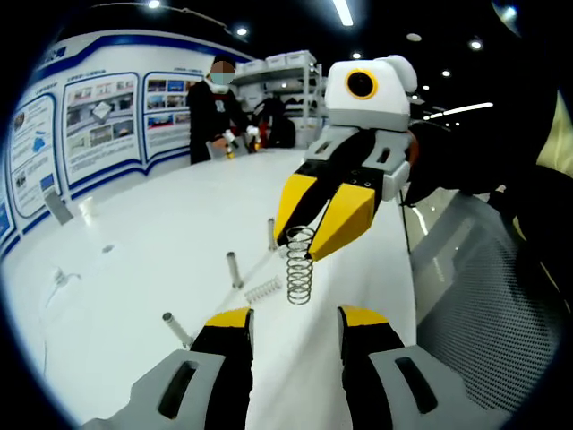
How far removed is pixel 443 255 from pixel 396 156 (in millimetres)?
256

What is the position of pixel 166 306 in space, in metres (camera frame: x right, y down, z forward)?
(-0.173, 0.120, 0.200)

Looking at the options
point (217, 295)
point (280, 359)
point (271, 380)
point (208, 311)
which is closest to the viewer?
point (271, 380)

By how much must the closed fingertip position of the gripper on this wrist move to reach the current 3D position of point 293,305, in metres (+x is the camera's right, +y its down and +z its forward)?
(-0.001, 0.050, 0.110)

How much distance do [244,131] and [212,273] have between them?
1.401 meters

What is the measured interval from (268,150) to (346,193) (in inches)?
62.46

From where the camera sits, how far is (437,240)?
0.262 m

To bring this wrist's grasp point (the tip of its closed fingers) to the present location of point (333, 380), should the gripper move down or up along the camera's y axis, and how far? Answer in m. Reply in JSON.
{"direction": "down", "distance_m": 0.099}

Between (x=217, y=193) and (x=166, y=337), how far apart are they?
1.660ft

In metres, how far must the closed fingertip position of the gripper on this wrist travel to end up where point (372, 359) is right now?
0.070

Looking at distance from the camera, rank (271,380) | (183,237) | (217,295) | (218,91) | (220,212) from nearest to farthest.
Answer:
(271,380) < (217,295) < (183,237) < (220,212) < (218,91)

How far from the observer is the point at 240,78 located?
2122mm

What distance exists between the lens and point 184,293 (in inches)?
8.97

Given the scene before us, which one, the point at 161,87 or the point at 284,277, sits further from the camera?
the point at 161,87

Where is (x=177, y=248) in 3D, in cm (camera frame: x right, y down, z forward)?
(-22.2, 5.6, 32.1)

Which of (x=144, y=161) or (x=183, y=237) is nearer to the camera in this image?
(x=183, y=237)

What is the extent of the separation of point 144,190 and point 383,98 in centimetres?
93.4

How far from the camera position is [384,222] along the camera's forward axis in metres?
0.423

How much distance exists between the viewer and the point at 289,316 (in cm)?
20.9

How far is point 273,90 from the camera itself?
3.199m

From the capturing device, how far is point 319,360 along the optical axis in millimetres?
156

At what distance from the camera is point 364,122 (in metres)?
0.141

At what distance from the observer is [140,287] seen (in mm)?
220

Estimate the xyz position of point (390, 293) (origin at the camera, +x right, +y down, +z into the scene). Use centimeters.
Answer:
(14.4, 10.6, 23.3)

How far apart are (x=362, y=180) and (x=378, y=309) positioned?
191mm

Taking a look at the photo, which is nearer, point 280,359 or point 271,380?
point 271,380

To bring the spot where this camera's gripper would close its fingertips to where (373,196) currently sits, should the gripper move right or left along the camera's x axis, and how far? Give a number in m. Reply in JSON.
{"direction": "right", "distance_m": 0.042}
